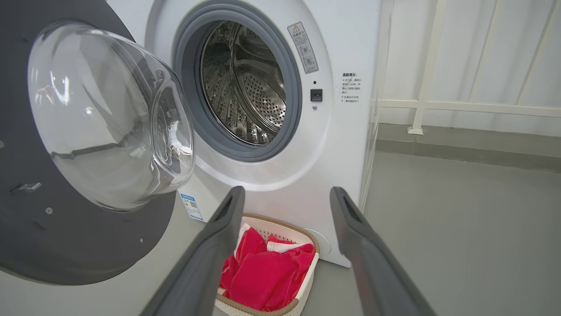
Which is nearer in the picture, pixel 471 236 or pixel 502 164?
pixel 471 236

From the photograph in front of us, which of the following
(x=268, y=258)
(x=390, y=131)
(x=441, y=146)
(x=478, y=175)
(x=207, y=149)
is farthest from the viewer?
(x=390, y=131)

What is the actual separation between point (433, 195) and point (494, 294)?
16.52 inches

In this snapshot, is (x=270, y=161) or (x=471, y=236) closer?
(x=270, y=161)

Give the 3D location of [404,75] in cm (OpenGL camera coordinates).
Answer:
(70.1, 56.6, -118.6)

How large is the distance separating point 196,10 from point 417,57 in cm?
117.3

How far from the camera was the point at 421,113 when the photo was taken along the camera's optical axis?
1143mm

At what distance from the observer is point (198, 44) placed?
518 millimetres

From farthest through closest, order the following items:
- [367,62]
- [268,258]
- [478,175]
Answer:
[478,175]
[268,258]
[367,62]

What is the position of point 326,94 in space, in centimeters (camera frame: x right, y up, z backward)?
(8.8, 15.5, -40.5)

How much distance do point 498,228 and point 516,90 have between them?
0.797 meters

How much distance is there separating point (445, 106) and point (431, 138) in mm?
178

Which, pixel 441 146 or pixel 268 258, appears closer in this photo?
pixel 268 258

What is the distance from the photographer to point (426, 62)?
1027 mm

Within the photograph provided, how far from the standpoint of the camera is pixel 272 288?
495 millimetres

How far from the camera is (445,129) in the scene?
1217 millimetres

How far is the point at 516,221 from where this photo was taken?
2.325 feet

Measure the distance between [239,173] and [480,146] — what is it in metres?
1.188

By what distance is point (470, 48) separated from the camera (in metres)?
1.006

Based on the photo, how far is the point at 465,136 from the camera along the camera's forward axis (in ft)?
3.697

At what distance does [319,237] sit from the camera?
1.923 feet

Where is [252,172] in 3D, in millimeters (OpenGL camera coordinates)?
(-75, 10, -597)

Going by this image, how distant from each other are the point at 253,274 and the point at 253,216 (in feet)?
0.583
